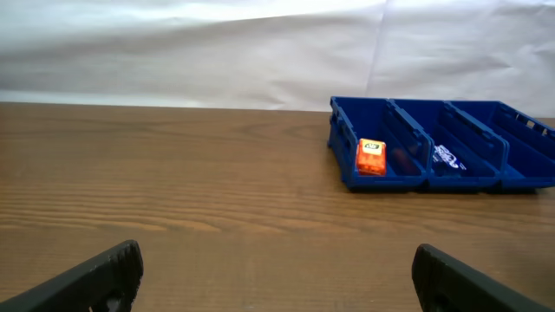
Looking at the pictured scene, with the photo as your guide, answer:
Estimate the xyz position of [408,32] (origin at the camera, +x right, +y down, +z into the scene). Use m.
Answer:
(0.259, -0.236, 0.529)

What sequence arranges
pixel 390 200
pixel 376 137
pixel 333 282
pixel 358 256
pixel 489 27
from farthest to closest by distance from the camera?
pixel 489 27
pixel 376 137
pixel 390 200
pixel 358 256
pixel 333 282

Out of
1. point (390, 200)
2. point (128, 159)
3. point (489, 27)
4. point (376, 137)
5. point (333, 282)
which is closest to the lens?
point (333, 282)

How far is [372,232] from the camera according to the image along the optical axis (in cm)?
33.1

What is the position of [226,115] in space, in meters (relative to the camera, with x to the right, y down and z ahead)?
(-0.093, -0.086, 0.588)

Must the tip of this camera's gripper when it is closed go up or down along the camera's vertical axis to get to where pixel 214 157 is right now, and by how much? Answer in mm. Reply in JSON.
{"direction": "up", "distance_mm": 35}

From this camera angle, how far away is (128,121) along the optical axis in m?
0.547

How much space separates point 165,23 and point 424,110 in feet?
1.643

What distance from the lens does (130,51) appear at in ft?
1.832

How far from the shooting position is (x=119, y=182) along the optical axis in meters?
0.390

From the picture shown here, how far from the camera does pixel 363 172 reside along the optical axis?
0.383 meters

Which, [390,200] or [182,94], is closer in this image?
[390,200]

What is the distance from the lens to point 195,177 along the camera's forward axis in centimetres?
40.8

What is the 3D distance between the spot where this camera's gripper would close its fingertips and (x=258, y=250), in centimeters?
21.8

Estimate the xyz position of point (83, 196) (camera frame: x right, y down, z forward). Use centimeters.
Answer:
(-24.4, 5.1, 36.3)

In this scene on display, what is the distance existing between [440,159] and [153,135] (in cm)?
47.1

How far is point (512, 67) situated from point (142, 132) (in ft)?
2.453

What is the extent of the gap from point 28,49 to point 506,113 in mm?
890

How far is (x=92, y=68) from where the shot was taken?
1.893ft

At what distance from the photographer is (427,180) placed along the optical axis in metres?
0.366

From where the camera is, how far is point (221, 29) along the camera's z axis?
0.535 metres

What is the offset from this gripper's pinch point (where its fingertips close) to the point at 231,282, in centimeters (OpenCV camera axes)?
(-3.9, 8.5, 17.4)

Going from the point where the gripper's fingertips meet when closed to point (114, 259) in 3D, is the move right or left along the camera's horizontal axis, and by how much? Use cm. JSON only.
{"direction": "left", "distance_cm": 4.8}

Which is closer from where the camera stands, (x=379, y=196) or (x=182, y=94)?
(x=379, y=196)

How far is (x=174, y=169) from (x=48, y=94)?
0.418 meters

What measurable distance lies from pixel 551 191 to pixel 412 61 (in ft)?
1.023

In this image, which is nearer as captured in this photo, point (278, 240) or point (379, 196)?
point (278, 240)
